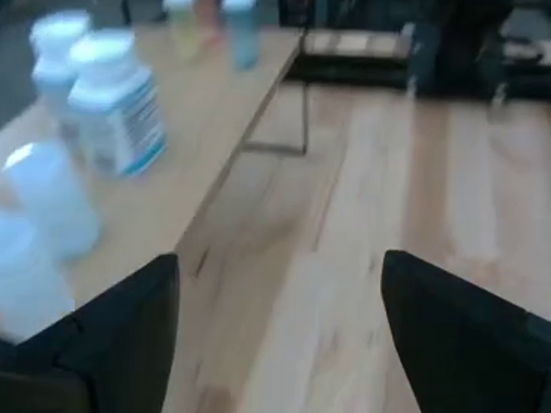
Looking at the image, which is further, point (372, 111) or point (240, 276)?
point (372, 111)

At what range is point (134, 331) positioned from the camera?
73mm

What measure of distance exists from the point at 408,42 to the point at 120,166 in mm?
594

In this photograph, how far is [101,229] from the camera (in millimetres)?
279

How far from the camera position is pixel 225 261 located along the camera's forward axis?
456 millimetres

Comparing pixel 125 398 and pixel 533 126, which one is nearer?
pixel 125 398

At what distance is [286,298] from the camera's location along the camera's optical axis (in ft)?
1.38

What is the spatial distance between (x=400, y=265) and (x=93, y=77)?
24.1 centimetres

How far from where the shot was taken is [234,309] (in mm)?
415

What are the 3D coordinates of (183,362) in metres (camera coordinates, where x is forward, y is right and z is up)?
(0.378, -0.073, -0.122)

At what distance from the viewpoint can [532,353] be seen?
65mm

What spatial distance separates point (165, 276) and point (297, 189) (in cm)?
44.5

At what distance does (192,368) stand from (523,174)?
39.7 centimetres

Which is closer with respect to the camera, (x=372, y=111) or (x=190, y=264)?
(x=190, y=264)

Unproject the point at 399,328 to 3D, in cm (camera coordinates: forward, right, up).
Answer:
(9.9, 2.4, -2.4)

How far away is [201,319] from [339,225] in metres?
0.17

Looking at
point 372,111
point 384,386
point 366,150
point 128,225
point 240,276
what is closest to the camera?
point 128,225

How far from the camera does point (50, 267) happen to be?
0.21m

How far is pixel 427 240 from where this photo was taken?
0.47 m

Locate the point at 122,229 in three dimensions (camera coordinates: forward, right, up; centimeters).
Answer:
(28.0, -9.1, -1.4)

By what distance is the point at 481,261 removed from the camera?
0.45m

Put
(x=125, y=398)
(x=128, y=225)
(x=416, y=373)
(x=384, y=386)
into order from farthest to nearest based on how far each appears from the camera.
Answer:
(x=384, y=386), (x=128, y=225), (x=416, y=373), (x=125, y=398)

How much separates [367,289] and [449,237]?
0.340ft
